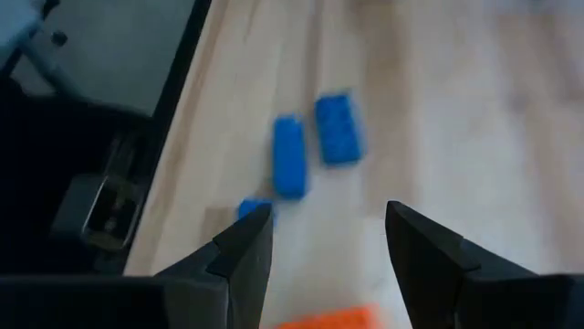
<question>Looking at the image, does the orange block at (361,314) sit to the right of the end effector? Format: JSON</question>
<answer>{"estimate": true}</answer>
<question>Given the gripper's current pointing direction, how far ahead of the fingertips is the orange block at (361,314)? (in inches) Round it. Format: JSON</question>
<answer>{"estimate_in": 2}</answer>
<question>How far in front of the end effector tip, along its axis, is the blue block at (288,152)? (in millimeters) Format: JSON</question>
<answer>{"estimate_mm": 124}</answer>
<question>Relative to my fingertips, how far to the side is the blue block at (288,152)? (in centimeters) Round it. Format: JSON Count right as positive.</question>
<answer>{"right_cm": -2}</answer>
